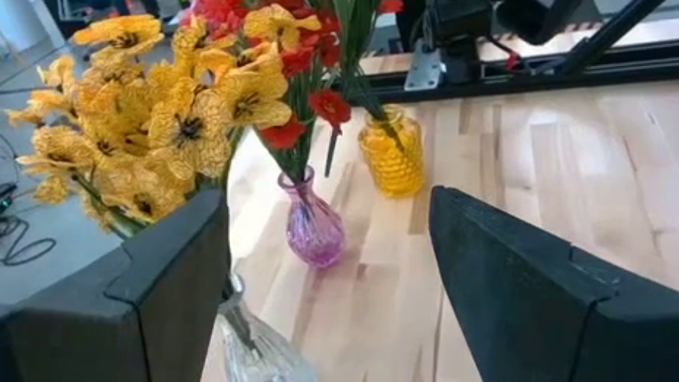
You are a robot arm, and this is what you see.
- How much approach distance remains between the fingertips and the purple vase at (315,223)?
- 31.8 centimetres
